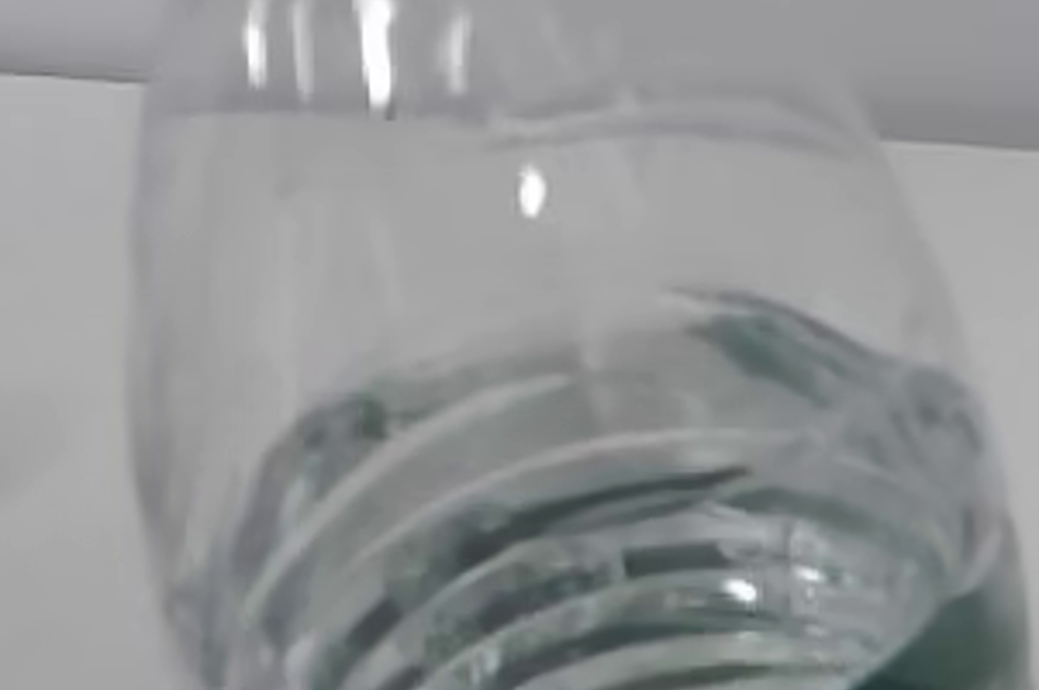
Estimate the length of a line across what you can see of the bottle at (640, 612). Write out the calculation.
Real size ≈ 14.7 cm
Opposite edges: (181, 658), (1019, 575)
Apparent size = √((1019 − 181)² + (658 − 575)²) = 842 px
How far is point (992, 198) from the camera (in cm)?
39.7
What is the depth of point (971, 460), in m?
0.310
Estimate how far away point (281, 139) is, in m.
0.505
